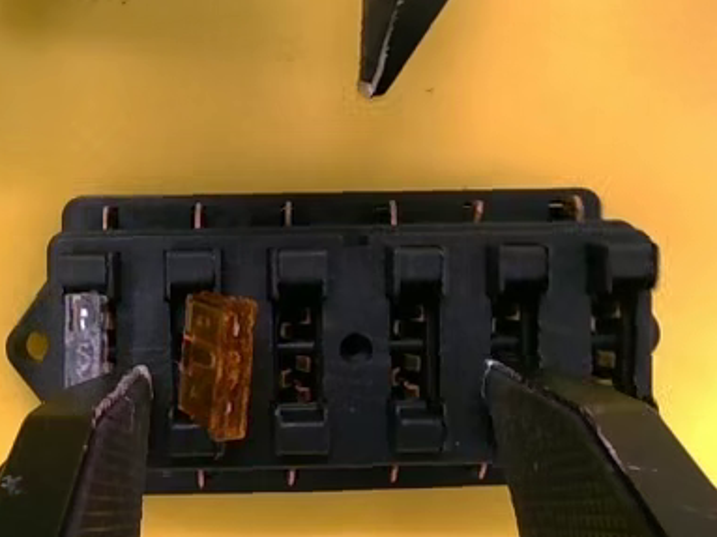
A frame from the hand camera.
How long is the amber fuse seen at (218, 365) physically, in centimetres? Approximately 1.9 centimetres
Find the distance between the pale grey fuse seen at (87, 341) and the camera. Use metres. Approximately 0.103 metres
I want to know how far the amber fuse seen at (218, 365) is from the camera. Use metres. Approximately 0.099 metres
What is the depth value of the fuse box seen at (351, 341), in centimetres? Approximately 10.4 centimetres
